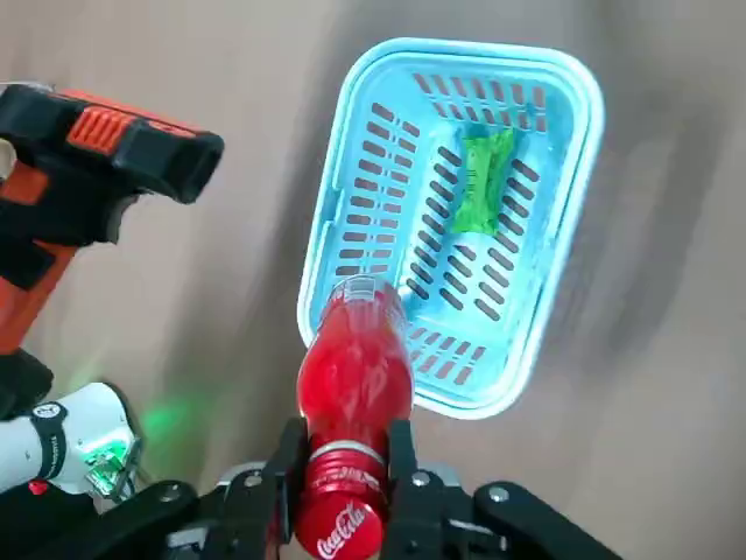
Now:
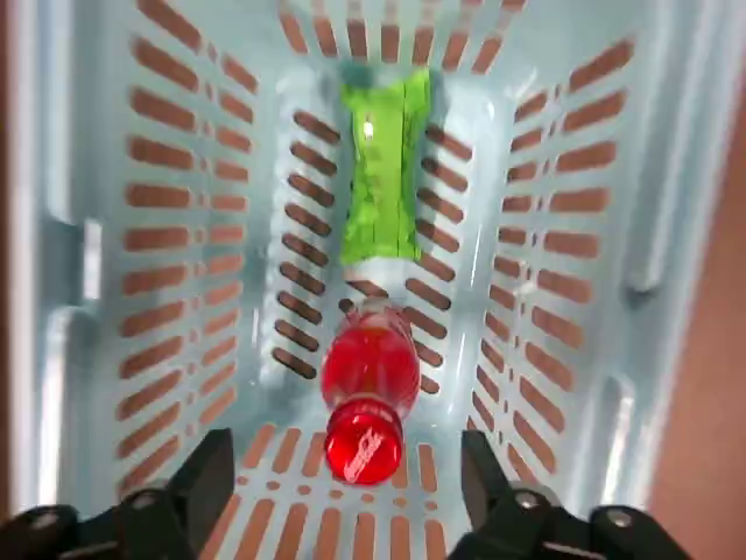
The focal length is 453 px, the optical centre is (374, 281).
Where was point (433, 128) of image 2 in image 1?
[516, 161]
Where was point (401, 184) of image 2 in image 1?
[486, 191]
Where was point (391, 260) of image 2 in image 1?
[480, 235]
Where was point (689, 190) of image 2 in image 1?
[571, 197]
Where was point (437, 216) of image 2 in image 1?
[512, 212]
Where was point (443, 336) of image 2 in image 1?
[506, 286]
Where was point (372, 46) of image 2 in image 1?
[480, 116]
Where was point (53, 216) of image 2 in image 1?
[332, 187]
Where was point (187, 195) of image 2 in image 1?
[377, 186]
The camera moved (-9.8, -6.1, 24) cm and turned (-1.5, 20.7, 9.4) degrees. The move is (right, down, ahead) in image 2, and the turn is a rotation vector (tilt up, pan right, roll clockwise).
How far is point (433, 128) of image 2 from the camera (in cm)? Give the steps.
Match in image 1: (516, 161)
Lens distortion: small
Without the rotation = (516, 161) rotated by (1.5, -20.7, -9.4) degrees = (327, 145)
Disparity in x = 327 − 433 = -106 px
Pixels from centre = 327 − 374 = -47 px
Depth = (focal length × move right − pixels from centre × move ahead) ÷ disparity = (453 × (-9.8) − (-47) × 24) ÷ (-106) = (-4439.4 − (-1128)) ÷ (-106) = -3311.4 ÷ (-106) = 31.2 cm
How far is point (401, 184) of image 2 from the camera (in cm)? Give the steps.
Match in image 1: (486, 191)
Lens distortion: small
Without the rotation = (486, 191) rotated by (1.5, -20.7, -9.4) degrees = (304, 177)
Disparity in x = 304 − 401 = -97 px
Pixels from centre = 304 − 374 = -70 px
Depth = (focal length × move right − pixels from centre × move ahead) ÷ disparity = (453 × (-9.8) − (-70) × 24) ÷ (-97) = (-4439.4 − (-1680)) ÷ (-97) = -2759.4 ÷ (-97) = 28.4 cm
